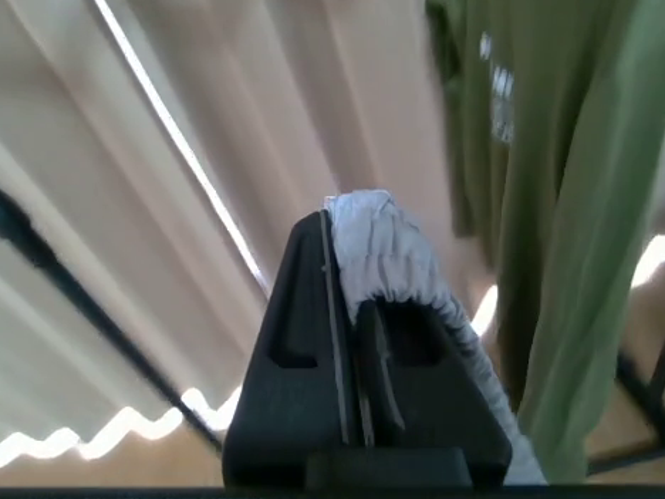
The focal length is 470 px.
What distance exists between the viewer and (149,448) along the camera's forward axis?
3.548 ft

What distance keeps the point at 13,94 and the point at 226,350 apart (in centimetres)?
61.1

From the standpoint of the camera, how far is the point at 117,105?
591mm

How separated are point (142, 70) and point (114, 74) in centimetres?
3.5

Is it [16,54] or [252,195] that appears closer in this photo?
[16,54]

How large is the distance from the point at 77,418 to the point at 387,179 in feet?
3.004

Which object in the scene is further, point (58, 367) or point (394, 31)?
point (58, 367)

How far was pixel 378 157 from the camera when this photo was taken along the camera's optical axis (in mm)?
723

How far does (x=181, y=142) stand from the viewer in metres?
0.643

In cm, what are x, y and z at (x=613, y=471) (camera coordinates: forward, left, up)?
(85.8, -50.4, -40.0)

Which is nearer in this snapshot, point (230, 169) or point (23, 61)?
point (23, 61)

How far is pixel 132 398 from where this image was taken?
1038mm

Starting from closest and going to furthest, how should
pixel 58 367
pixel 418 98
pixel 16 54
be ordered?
pixel 16 54 → pixel 418 98 → pixel 58 367

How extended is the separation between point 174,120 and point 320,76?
20.8cm

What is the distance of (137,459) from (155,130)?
2.731 feet

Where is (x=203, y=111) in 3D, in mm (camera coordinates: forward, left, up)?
(620, 175, 188)

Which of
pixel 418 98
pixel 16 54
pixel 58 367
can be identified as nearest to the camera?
pixel 16 54

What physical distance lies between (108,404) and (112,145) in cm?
68.4

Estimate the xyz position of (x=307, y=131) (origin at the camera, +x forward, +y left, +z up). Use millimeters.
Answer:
(671, 36, 172)

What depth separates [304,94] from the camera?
633 millimetres

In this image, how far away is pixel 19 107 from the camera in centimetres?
56.9

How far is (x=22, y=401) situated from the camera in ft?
3.222

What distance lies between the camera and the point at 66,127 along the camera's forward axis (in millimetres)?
598
